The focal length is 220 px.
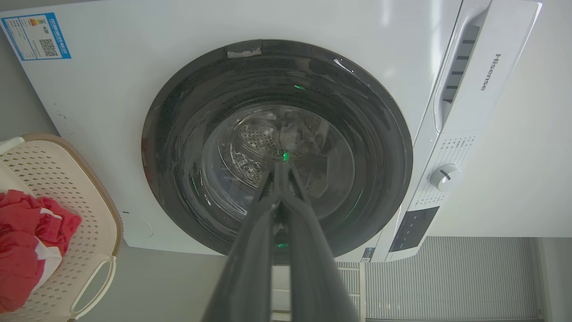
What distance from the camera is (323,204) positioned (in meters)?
0.481
